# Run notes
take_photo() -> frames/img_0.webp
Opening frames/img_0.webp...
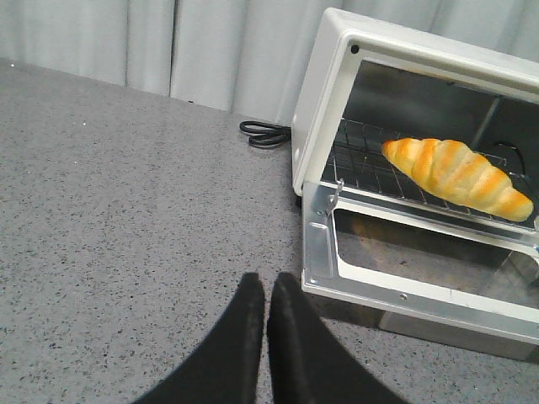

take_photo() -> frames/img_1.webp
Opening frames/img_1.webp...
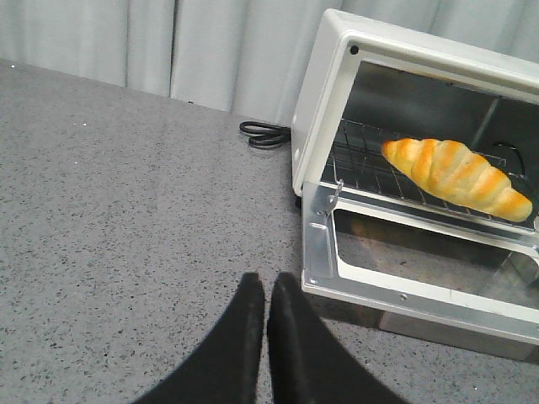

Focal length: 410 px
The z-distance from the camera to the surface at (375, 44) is thirty-eight centimetres.
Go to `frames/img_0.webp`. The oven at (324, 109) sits forty-one centimetres from the camera.
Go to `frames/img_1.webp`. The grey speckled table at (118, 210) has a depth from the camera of forty centimetres.
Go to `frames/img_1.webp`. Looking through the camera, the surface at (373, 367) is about thirty-one centimetres away.
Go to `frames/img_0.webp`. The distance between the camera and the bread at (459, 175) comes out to forty centimetres.
